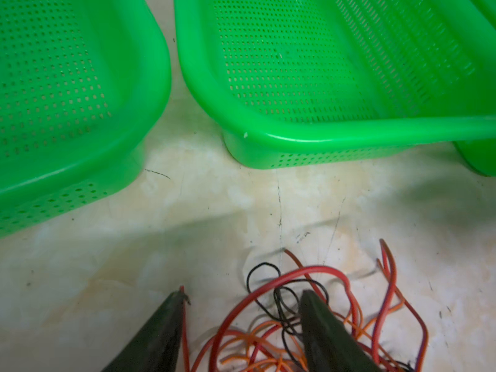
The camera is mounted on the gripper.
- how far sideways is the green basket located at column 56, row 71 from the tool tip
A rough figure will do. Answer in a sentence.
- Centering the tool tip on the green basket located at column 56, row 71 calls for a sideways translation of 19 cm left.
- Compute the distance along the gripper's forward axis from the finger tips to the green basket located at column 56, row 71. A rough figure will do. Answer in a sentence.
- The green basket located at column 56, row 71 lies ahead of the gripper tips, along the gripper axis, by 17 cm.
